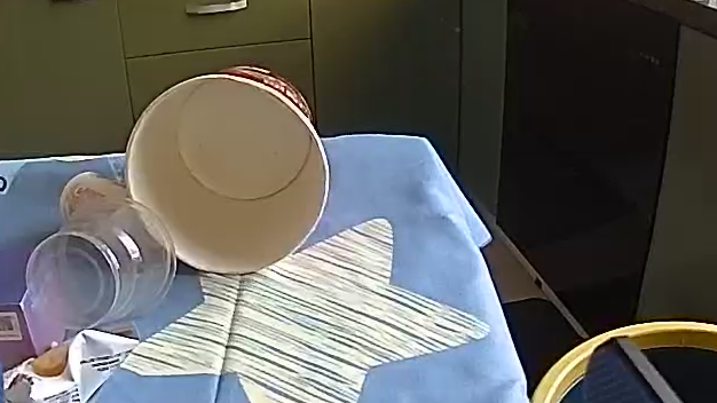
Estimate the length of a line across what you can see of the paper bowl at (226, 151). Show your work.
Actual size: about 13.5 cm
Edges: (191, 77), (261, 268)
Size in pixels = sqrt((261 - 191)^2 + (268 - 77)^2) = 203 px
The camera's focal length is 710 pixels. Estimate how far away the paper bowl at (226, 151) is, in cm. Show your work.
Distance from the camera = focal length * actual size / size in pixels = 710 * 13.5 / 203 = 47.2 cm
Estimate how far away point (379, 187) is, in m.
0.552
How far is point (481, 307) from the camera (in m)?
0.422
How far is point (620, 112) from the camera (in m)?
1.103
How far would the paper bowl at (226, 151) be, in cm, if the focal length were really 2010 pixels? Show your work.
Distance from the camera = focal length * actual size / size in pixels = 2010 * 13.5 / 203 = 133.7 cm
